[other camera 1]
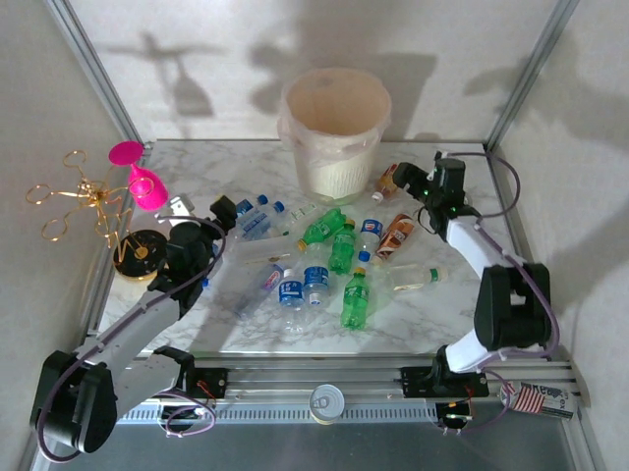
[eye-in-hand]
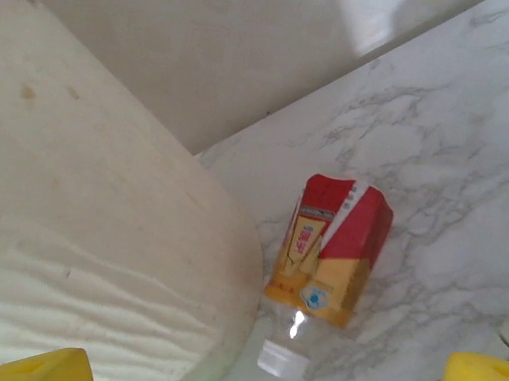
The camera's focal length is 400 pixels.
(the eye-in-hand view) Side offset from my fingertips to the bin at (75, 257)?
left by 0.087 m
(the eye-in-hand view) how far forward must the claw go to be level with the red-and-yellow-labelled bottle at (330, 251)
about 0.140 m
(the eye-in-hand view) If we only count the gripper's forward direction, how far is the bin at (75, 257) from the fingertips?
about 0.084 m
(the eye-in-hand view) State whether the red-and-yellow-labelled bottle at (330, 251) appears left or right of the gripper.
right
